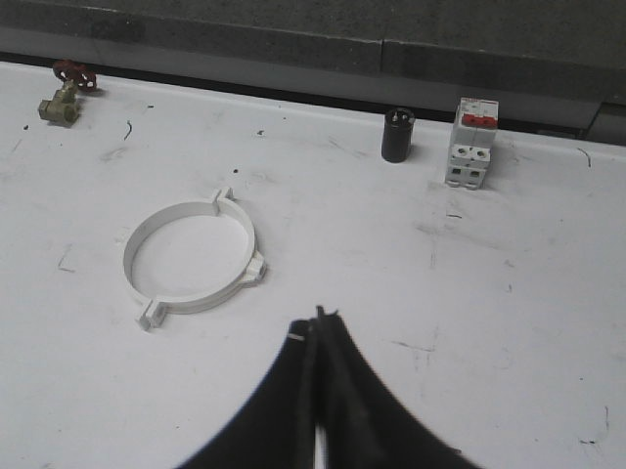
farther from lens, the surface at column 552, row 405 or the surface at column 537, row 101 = The surface at column 537, row 101.
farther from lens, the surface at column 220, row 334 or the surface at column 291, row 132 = The surface at column 291, row 132.
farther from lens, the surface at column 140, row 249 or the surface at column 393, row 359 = The surface at column 140, row 249.
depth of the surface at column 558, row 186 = 19.2 inches.
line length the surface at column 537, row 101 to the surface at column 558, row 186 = 3.8 inches.
